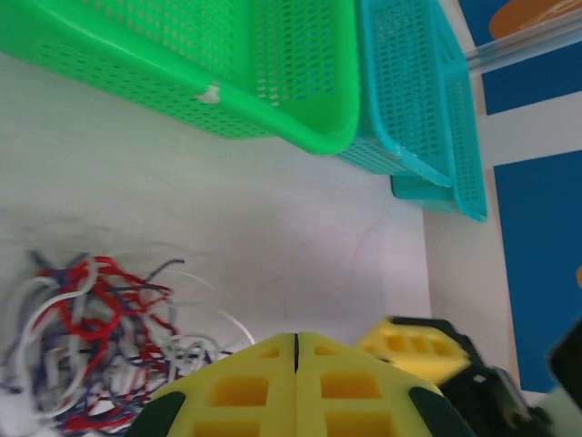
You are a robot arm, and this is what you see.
| range offset the spot at (429, 289) behind the spot at (37, 148) (centimetres) | 55.4 |
| estimated depth of the spot at (4, 308) (centimetres) | 16.5 |
| distance from camera to the spot at (562, 177) (centimetres) | 64.0 |
| range to the spot at (233, 138) (centimetres) | 27.6 |
| Euclidean distance the spot at (233, 138) to the spot at (4, 308) (centimetres) | 17.6 |
| less depth (the spot at (247, 365) vs the spot at (495, 124)) | spot at (247, 365) |
| the spot at (247, 365) → the spot at (562, 177) length (centimetres) | 76.2 |
